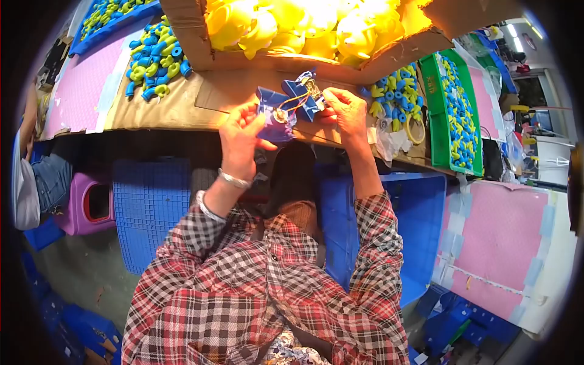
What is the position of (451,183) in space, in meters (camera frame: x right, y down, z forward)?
(0.707, -0.026, 0.647)

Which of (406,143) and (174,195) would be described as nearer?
(406,143)

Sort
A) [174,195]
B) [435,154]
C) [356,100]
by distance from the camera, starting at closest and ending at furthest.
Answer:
[356,100] < [435,154] < [174,195]

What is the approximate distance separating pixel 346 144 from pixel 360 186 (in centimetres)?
8.3

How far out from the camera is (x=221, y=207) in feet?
0.95

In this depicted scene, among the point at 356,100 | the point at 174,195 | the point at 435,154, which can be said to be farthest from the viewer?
the point at 174,195

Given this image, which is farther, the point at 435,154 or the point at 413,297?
the point at 413,297

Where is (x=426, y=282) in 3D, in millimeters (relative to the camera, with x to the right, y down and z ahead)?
(642, 466, 679)

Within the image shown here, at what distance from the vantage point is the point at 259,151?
1.07 m

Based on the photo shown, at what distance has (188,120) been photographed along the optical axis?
0.31 metres

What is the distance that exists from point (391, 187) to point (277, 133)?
694mm

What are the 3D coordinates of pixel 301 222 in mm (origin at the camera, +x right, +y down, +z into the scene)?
(9, 94, 519)

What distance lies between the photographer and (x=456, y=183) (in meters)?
0.64

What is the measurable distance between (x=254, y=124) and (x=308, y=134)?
14.4cm

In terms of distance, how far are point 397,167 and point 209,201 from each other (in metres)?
0.94

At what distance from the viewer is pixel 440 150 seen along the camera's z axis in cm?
43.1

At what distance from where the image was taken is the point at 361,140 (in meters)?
0.30

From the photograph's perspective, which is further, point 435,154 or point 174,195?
point 174,195

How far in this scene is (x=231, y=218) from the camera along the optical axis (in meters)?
0.47

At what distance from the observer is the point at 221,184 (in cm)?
26.4

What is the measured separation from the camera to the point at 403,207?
2.728 feet

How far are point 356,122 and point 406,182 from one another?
0.67 meters

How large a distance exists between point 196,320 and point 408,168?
1093 millimetres
